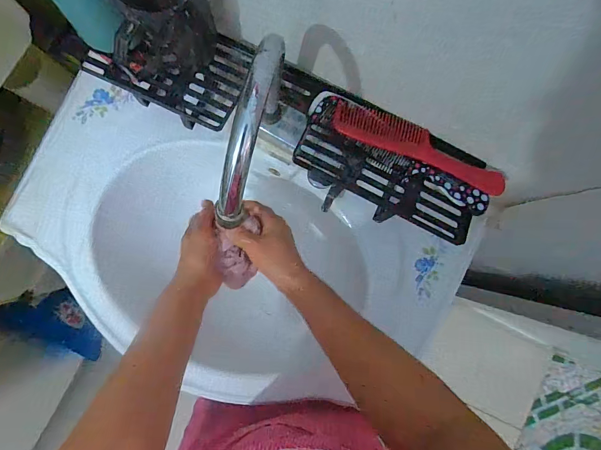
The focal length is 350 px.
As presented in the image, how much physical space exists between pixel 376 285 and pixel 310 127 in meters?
0.240

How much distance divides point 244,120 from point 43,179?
1.286 feet

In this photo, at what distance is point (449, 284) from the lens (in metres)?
0.496

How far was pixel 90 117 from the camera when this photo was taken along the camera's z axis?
1.552 feet

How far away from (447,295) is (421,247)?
0.245ft

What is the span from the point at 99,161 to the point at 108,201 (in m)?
0.057

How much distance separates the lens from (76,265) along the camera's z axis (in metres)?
0.474

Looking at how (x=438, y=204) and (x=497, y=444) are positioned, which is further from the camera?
(x=438, y=204)

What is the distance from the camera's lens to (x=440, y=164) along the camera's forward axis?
1.281 ft

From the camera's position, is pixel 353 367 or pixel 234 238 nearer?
pixel 353 367

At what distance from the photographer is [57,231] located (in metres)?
0.470

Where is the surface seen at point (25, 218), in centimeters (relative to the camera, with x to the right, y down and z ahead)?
(-36.8, -1.0, 46.4)

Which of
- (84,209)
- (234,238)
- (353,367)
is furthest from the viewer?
(84,209)

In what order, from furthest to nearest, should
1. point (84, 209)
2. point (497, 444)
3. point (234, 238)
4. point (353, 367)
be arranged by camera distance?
point (84, 209) > point (234, 238) > point (353, 367) > point (497, 444)

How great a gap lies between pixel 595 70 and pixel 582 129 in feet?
0.208

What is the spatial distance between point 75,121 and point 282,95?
289mm

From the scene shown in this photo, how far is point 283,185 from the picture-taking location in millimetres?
582

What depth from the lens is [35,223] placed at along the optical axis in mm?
467

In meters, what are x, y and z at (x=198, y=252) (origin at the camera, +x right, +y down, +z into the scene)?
(-0.116, 0.031, 0.398)

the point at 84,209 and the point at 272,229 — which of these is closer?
the point at 272,229

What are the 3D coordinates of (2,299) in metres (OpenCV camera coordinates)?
(-0.546, 0.136, 0.637)

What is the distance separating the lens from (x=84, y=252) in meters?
0.476

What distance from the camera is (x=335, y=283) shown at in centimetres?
55.4
